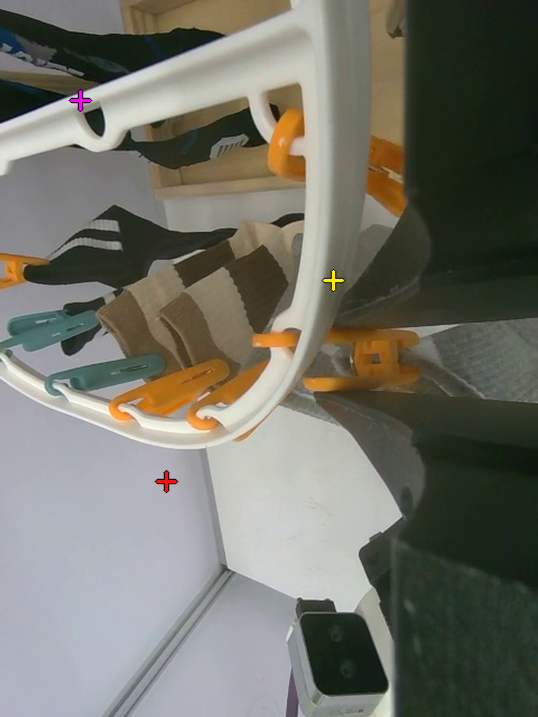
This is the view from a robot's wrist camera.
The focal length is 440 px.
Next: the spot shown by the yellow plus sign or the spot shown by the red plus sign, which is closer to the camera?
The spot shown by the yellow plus sign.

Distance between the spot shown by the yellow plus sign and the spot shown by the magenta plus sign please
Roughly 9.6cm.

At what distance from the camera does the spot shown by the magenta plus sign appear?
Roughly 13.9cm.

